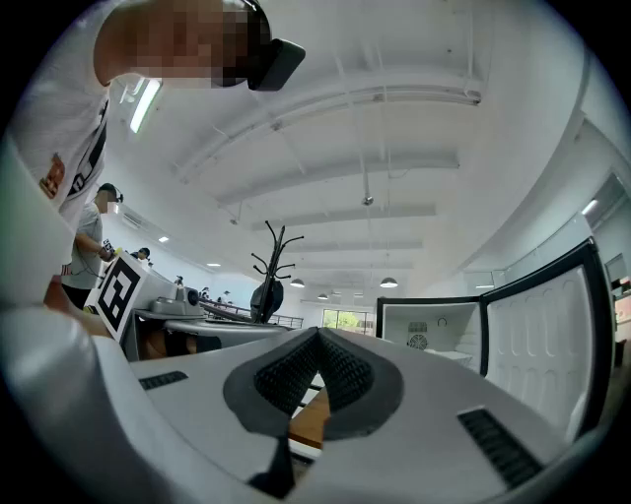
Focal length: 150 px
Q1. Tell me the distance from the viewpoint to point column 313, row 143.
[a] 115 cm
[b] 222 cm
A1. b

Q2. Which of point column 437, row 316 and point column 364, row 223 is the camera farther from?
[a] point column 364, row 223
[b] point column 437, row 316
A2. a

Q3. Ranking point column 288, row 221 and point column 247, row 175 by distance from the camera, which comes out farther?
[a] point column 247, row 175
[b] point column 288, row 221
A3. b

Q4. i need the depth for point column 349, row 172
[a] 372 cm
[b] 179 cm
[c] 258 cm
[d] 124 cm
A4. c

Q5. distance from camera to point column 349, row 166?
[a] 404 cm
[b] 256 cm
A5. b

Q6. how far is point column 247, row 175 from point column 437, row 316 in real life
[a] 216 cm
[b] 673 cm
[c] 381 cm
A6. c

